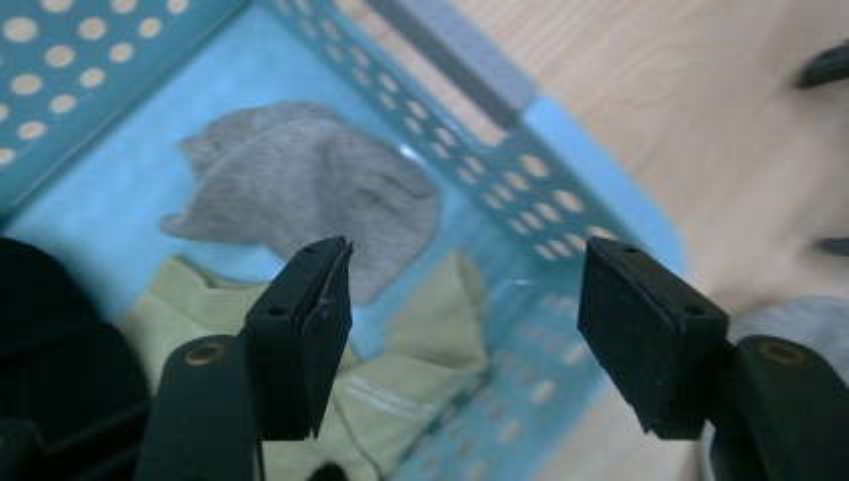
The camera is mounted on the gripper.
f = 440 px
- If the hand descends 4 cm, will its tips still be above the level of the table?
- yes
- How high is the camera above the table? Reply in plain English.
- The camera is at 19.7 cm.
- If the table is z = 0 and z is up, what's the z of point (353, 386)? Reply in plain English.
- It's 2.3 cm up.
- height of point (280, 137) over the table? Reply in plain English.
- Its height is 3.6 cm.
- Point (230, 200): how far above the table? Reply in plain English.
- Its height is 2.7 cm.
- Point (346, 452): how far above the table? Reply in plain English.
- Its height is 2.2 cm.
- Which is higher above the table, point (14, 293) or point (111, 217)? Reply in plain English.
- Point (14, 293) is higher.
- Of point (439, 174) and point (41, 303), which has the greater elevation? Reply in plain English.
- It's point (41, 303).
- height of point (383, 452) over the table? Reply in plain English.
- Its height is 2.5 cm.
